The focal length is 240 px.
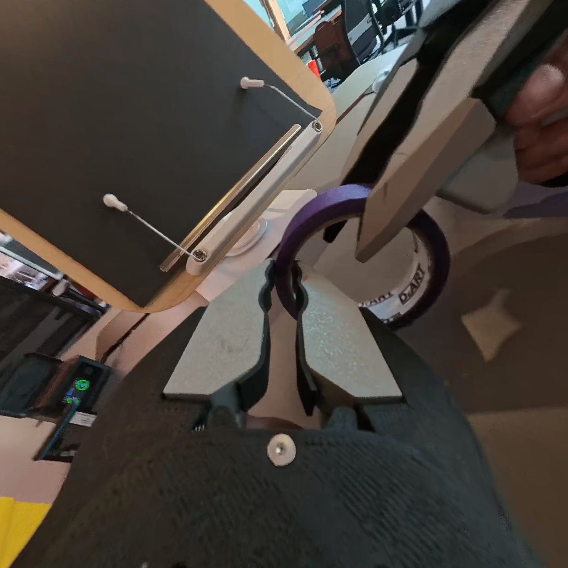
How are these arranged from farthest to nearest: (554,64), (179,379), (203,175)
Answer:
(203,175), (554,64), (179,379)

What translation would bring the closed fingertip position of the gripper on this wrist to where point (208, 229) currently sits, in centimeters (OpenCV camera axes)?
(-7.1, -3.7, 7.3)

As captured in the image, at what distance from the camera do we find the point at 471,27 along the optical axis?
0.297 feet

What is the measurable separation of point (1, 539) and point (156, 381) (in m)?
0.187

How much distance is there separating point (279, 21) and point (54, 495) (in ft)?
21.192

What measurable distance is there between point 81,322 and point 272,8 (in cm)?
589.6

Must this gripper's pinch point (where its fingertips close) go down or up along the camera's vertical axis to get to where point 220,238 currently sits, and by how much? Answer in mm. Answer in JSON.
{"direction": "up", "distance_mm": 26}

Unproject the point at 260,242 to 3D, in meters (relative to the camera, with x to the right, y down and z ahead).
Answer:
(-0.035, -0.061, 0.352)

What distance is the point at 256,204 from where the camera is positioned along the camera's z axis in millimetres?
229

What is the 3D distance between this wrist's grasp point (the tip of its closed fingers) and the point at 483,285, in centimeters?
13.8

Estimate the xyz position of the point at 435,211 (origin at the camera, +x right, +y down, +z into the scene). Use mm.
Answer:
(141, -67, 223)

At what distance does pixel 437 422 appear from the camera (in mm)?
58

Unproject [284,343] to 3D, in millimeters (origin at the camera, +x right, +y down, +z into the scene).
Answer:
(0, 55, 221)

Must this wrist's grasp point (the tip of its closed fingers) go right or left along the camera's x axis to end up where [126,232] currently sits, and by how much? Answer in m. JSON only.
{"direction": "left", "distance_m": 0.137}

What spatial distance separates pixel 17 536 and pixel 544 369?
31.4 centimetres

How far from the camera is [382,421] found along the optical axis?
58 mm

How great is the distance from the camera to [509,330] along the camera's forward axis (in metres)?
0.141

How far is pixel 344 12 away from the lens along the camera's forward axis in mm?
1851

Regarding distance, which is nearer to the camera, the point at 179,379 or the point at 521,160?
the point at 179,379

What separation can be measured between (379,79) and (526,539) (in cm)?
61.1

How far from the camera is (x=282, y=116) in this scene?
0.267 meters

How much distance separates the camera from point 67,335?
52.79 inches

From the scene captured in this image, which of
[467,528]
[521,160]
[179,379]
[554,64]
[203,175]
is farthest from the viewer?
[203,175]

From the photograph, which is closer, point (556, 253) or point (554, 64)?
point (554, 64)

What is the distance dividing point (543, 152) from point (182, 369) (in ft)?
0.644

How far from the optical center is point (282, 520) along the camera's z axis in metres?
0.041

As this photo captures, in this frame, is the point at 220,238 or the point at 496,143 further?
the point at 220,238
